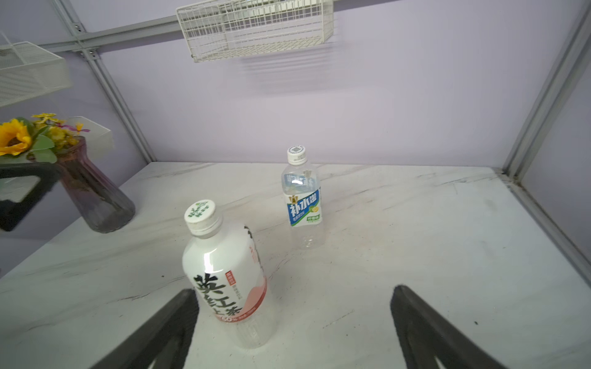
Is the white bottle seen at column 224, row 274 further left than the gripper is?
Yes
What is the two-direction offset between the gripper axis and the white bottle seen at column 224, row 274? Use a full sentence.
The in-plane displacement from the gripper axis to the white bottle seen at column 224, row 274 amounts to 0.066 m left and 0.074 m down.
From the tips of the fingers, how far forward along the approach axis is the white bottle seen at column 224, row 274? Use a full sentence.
The forward distance from the fingertips along the tool axis to the white bottle seen at column 224, row 274 is 0.075 m.
